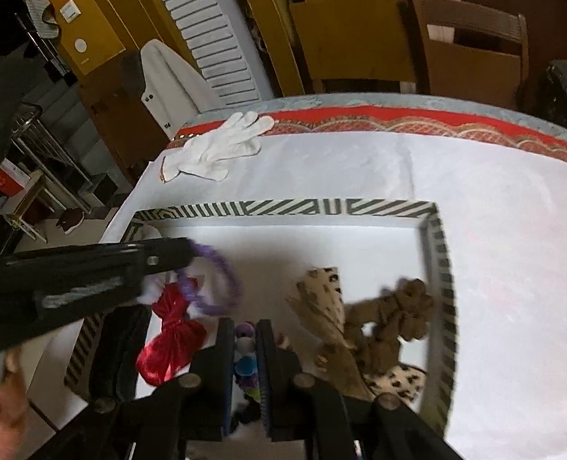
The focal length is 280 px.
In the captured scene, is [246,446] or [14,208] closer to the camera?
[246,446]

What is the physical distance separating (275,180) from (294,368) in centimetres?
26.8

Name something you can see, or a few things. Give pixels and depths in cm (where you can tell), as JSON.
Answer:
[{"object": "brown scrunchie", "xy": [402, 308], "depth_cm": 18.2}, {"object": "multicoloured bead string", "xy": [245, 351]}, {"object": "leopard-print scrunchie", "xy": [325, 304], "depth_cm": 19.5}, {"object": "red bow", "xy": [172, 344], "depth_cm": 20.5}]

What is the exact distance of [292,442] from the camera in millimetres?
158

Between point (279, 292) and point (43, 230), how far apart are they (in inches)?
118.04

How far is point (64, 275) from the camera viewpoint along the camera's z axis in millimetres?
57

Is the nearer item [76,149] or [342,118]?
[342,118]

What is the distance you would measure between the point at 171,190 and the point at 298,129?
0.209 metres

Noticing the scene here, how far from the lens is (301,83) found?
88.8 centimetres

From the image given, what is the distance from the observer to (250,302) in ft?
0.779

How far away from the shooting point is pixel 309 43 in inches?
27.74

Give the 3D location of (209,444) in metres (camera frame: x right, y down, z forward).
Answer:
(-0.052, 0.169, 0.164)

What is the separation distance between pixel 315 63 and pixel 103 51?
77.4 cm

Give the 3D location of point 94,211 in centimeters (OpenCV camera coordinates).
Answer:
(-151.3, -18.9, 185.9)

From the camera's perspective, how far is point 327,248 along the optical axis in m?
0.255

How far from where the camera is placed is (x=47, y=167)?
148.9 cm

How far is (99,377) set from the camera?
180mm

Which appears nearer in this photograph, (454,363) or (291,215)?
(454,363)
